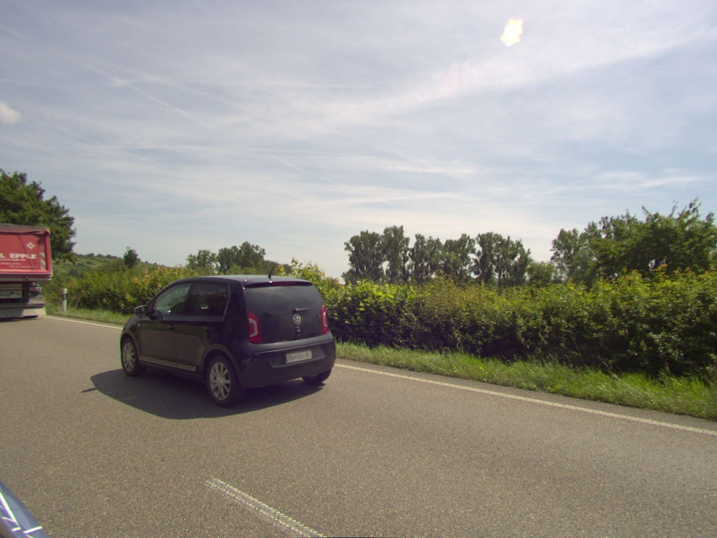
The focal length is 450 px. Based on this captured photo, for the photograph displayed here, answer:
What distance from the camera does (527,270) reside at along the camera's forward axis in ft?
101

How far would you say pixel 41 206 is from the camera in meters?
31.3

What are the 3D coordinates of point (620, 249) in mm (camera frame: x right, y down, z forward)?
(13858, -991, 23867)

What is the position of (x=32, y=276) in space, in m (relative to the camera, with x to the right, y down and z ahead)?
(-9.92, 0.23, 13.48)

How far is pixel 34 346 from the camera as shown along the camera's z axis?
943cm

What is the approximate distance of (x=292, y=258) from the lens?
12.6m

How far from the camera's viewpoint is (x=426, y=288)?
11.5 meters

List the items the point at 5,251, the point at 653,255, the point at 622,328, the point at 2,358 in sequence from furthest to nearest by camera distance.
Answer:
the point at 653,255, the point at 5,251, the point at 2,358, the point at 622,328

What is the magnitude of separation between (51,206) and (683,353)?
3825 cm

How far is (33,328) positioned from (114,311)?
588 centimetres

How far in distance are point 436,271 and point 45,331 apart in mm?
10880

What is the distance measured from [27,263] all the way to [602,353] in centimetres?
1530

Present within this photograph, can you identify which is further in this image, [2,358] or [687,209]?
[687,209]

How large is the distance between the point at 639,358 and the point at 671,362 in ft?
1.38

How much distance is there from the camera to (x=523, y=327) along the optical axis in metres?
8.14

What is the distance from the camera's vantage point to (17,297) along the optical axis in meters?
13.8

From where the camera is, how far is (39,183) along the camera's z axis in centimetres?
3249

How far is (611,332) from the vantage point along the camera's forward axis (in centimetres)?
710

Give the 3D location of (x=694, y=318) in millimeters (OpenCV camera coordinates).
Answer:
(4891, 705, 6581)

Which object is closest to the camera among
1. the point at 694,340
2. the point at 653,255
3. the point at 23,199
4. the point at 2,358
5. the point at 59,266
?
the point at 694,340

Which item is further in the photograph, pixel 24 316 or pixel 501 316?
pixel 24 316

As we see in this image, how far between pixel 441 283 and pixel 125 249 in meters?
60.9

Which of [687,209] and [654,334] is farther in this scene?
[687,209]
